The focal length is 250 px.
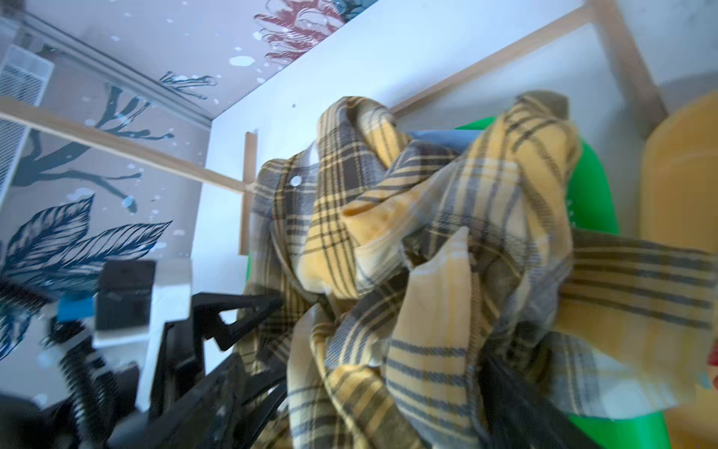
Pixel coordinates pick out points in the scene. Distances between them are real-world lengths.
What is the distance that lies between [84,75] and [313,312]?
0.826 meters

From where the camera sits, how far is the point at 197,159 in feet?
2.596

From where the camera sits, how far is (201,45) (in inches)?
23.56

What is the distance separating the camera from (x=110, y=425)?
172mm

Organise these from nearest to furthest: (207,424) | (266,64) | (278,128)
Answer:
(207,424) < (278,128) < (266,64)

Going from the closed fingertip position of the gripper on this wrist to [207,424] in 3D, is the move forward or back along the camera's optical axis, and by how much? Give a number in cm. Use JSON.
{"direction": "back", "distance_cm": 2.1}

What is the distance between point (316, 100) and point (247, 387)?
1.516 feet

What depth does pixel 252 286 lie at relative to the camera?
27.8 centimetres

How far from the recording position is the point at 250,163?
574mm

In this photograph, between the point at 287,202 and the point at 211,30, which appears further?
the point at 211,30

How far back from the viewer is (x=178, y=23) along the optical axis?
55.1 centimetres

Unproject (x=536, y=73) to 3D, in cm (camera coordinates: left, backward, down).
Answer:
(-19.5, -27.8, -15.3)

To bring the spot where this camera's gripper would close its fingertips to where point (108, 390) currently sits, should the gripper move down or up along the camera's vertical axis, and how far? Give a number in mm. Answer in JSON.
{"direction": "down", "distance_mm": 59}

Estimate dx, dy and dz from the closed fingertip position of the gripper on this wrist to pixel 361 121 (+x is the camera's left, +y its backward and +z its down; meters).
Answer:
(-0.001, -0.114, -0.128)

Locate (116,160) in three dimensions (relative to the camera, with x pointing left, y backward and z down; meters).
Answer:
(0.616, -0.633, -0.143)

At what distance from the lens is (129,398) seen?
0.181 m

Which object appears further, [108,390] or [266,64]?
[266,64]

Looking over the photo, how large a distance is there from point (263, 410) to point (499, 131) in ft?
0.792

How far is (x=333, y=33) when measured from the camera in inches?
20.14

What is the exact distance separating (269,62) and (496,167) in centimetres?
69.8

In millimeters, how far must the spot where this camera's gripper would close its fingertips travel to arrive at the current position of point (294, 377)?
114

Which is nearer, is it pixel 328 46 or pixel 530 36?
pixel 530 36

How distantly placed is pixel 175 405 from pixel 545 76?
14.86 inches

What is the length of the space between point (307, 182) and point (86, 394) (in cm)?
22.0

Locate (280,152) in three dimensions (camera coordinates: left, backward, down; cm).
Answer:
(16.9, -53.4, -13.8)

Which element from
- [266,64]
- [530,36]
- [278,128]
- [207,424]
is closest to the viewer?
[207,424]

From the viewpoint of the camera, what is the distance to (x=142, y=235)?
65.9 cm
